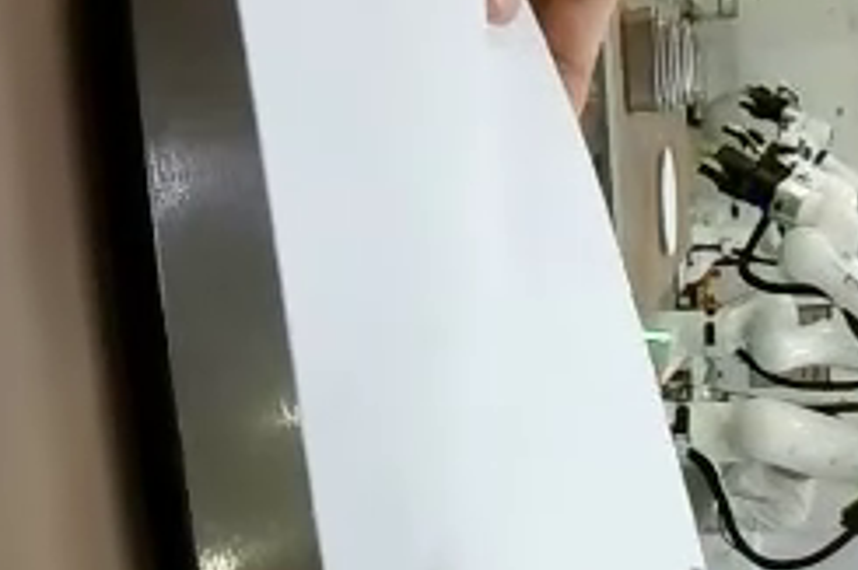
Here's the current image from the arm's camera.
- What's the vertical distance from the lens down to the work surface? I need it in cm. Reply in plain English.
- It's 26.9 cm up.
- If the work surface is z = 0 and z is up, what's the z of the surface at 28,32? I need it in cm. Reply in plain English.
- It's 0.0 cm up.
